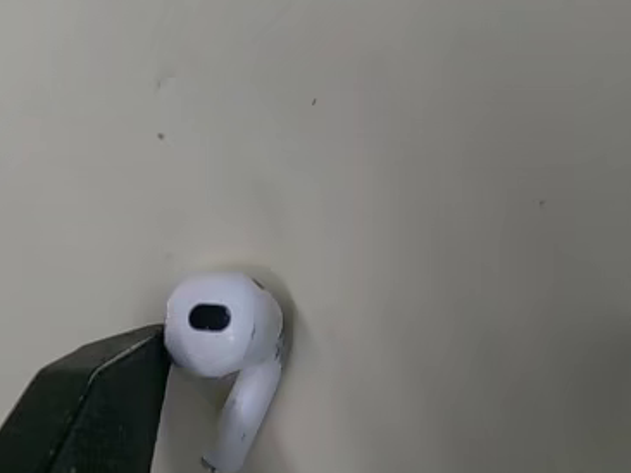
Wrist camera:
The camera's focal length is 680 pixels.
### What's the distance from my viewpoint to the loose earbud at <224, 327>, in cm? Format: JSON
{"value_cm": 9.0}

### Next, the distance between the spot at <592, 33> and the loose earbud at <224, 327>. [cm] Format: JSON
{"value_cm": 6.8}

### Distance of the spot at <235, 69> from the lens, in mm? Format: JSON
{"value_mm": 104}

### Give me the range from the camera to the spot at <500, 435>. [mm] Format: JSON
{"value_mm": 102}

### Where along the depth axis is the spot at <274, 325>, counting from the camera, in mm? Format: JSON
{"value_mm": 95}

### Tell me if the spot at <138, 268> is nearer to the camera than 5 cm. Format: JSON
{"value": false}

